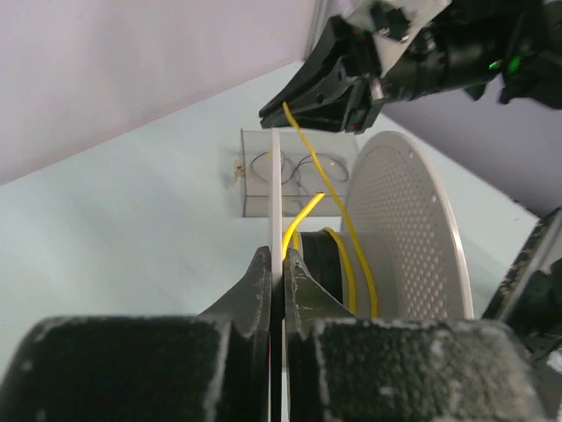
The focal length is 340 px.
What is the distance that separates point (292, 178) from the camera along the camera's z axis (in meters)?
0.674

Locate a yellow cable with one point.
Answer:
(359, 242)

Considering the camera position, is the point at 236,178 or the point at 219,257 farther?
the point at 236,178

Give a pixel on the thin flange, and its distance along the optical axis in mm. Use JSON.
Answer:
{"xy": [277, 194], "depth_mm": 136}

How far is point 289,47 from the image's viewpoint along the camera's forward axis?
90.6cm

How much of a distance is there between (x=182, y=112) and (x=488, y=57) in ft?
2.029

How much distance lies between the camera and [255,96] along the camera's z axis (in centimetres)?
81.8

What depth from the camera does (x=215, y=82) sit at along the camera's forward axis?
0.790 metres

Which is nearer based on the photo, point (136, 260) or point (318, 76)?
point (318, 76)

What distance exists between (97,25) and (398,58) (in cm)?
50.7

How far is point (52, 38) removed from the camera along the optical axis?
49.9 cm

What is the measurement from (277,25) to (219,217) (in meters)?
0.522

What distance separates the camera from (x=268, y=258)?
12.6cm

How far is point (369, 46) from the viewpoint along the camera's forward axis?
0.248m

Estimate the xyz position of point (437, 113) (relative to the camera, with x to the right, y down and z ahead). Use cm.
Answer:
(37.1, -24.0, 82.2)

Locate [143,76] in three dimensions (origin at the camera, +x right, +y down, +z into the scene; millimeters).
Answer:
(-266, -260, 644)

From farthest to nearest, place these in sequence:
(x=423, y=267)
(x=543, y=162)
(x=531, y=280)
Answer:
(x=543, y=162), (x=531, y=280), (x=423, y=267)

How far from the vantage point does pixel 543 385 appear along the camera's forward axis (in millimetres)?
491

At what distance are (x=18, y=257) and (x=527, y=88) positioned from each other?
644 mm
